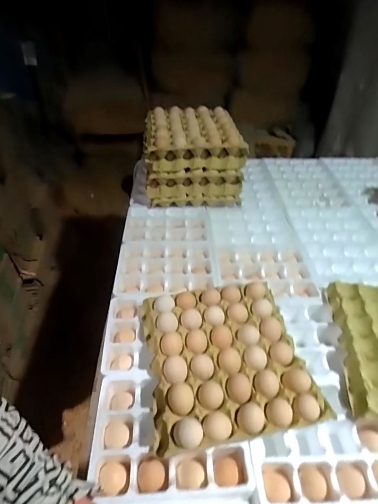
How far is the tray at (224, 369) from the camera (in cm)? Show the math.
Opposite edges: (153, 451), (332, 411)
Actual size ≈ 34.0 cm
Size in pixels = √((332 - 153)² + (451 - 411)²) = 183 px
Focal length ≈ 310 px
Depth = focal length × actual size / size in pixels = 310 × 34.0 / 183 = 57.6 cm
